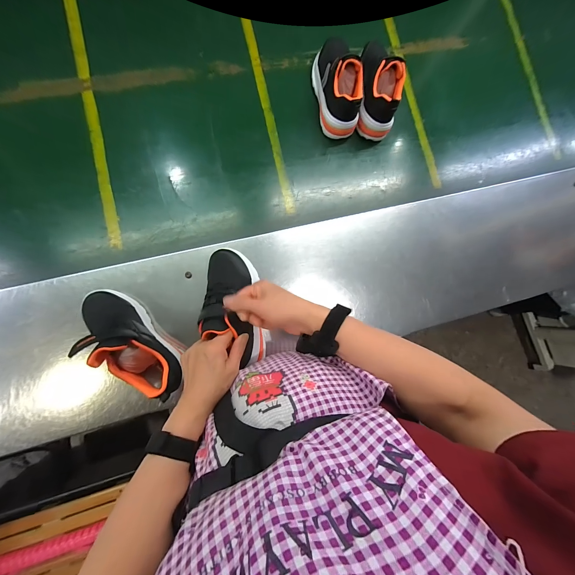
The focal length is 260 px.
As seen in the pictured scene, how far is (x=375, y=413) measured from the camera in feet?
0.731

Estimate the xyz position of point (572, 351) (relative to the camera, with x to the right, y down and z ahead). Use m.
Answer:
(1.287, 0.290, 1.164)

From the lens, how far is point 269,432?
25.9cm

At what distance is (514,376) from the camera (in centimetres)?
137.5

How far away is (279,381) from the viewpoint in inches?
12.17

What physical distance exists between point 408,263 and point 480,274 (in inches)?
6.28

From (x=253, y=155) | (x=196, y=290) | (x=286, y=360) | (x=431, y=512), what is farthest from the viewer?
(x=253, y=155)

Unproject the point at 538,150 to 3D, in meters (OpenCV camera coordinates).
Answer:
(0.595, -0.324, 0.610)

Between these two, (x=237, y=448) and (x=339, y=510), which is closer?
(x=339, y=510)

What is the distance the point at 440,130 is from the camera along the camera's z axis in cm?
61.9

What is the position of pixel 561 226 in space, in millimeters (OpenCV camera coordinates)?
(660, -147, 620)

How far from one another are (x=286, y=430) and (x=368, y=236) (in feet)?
1.339

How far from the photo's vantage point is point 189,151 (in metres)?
0.535

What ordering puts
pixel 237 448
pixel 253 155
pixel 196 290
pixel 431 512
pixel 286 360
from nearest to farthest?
pixel 431 512, pixel 237 448, pixel 286 360, pixel 196 290, pixel 253 155

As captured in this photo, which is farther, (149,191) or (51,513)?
(51,513)

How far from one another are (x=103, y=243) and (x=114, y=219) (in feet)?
0.166

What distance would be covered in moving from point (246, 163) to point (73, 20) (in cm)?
44.7

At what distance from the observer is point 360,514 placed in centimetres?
15.4

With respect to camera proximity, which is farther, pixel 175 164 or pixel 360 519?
pixel 175 164

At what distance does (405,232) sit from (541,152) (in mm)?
407

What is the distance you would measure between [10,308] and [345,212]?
0.642 m

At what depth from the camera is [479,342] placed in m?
1.331

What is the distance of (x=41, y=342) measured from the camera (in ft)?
1.447
